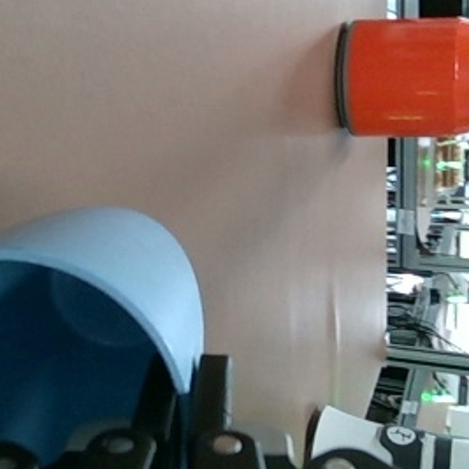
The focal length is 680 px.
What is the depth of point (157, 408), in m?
0.13
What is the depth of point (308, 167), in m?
0.88
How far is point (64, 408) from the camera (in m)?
0.21
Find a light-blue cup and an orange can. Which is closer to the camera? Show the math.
Light-blue cup: at (25, 338), depth ≈ 21.5 cm
Orange can: at (408, 74), depth ≈ 97.4 cm
Compare the depths: 21.5 < 97.4
Closer to the camera: light-blue cup
